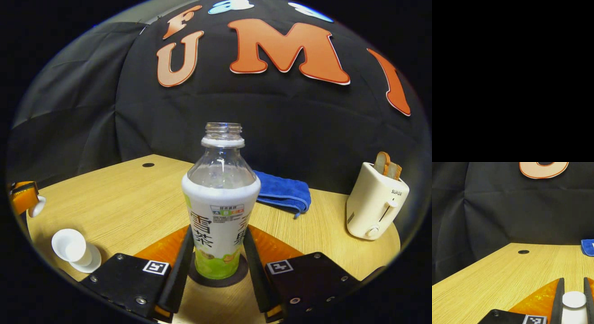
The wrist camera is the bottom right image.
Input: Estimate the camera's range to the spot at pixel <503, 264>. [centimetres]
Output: ~55.6 cm
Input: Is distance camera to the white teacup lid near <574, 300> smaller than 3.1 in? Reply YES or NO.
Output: NO
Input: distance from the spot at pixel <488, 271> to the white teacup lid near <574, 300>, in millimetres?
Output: ~432 mm
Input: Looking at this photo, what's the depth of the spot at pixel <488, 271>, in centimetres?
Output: ~50.4 cm
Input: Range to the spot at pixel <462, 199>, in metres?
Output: ~0.728 m
